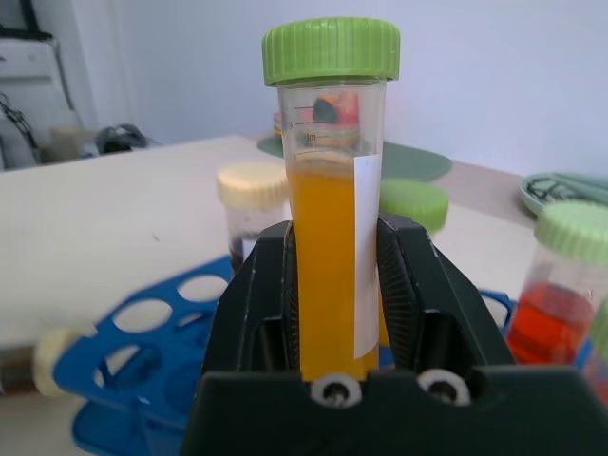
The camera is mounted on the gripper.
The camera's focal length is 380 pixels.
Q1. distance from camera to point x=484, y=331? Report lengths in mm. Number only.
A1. 62

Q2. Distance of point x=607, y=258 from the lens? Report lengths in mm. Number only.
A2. 132

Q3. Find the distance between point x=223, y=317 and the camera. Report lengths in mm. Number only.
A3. 67

